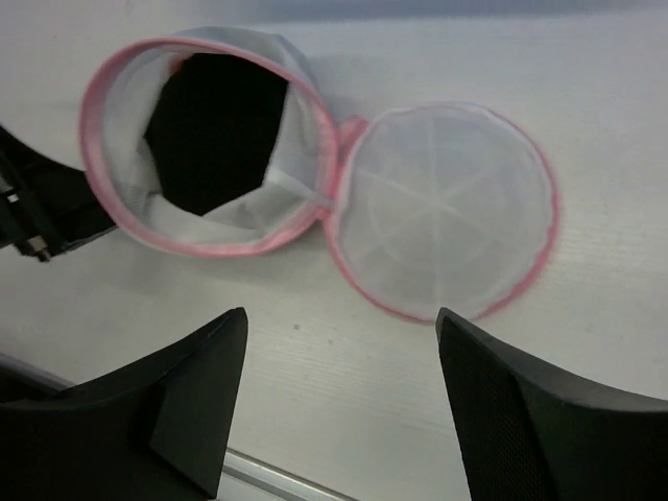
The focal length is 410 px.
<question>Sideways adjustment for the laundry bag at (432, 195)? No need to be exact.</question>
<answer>0.07m to the right</answer>
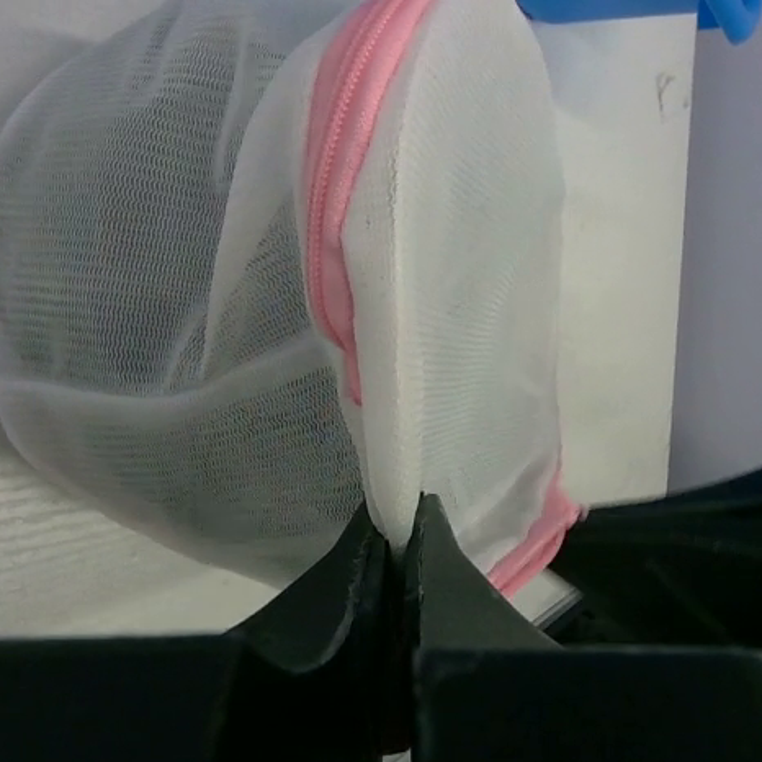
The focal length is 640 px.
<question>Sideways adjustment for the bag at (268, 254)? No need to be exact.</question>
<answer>0.03m to the left</answer>
